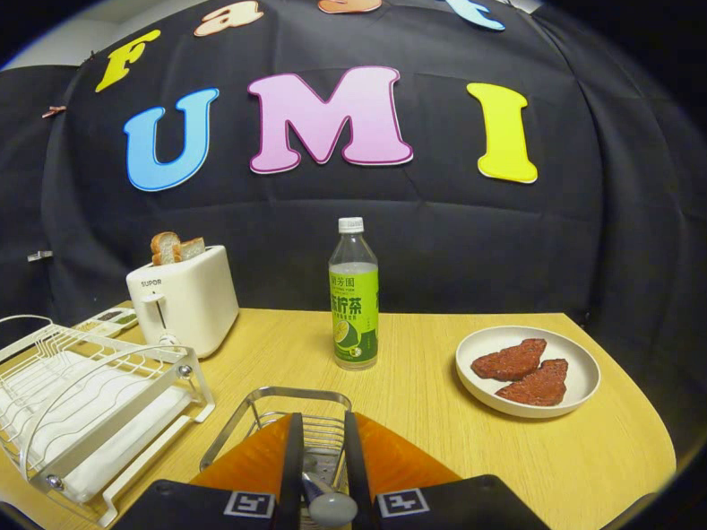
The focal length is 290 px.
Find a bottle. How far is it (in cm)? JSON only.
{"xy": [353, 293], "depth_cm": 33.1}
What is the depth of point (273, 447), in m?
0.11
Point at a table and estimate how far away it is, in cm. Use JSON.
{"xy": [511, 456], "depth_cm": 18.9}
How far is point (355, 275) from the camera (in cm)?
32.5
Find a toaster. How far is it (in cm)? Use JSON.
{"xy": [185, 302], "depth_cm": 36.8}
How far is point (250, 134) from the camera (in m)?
0.53
